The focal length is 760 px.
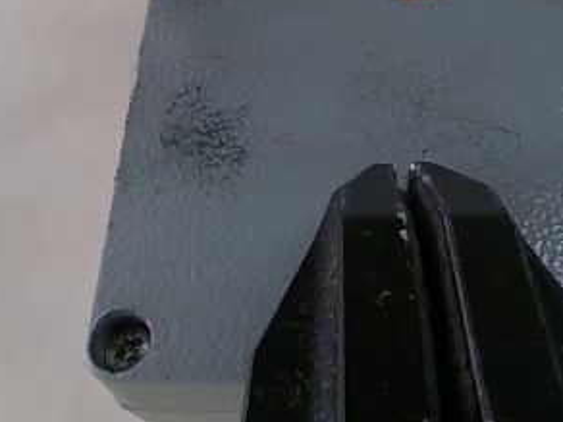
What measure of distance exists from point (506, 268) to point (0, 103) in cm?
14.3

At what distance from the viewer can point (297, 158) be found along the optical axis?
107 millimetres

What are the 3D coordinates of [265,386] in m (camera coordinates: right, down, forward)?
(-0.001, 0.015, 0.066)

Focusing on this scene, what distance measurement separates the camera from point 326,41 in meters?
0.117

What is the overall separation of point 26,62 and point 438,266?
0.456 feet

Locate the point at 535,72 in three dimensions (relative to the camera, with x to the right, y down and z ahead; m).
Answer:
(0.039, -0.021, 0.113)

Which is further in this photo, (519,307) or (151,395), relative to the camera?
(151,395)

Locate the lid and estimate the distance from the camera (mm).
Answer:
(390,112), 108 mm

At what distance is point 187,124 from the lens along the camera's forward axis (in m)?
0.112

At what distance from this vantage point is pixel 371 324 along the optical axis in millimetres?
68

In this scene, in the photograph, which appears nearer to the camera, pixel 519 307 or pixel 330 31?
pixel 519 307

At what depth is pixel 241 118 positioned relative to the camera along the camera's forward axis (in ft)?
0.365

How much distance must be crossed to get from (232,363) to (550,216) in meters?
0.045

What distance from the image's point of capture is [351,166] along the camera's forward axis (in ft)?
0.340

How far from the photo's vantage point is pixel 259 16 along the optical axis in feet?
0.392

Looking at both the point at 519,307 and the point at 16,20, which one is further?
the point at 16,20

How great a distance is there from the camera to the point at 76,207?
169 mm

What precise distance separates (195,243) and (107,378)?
0.020 m
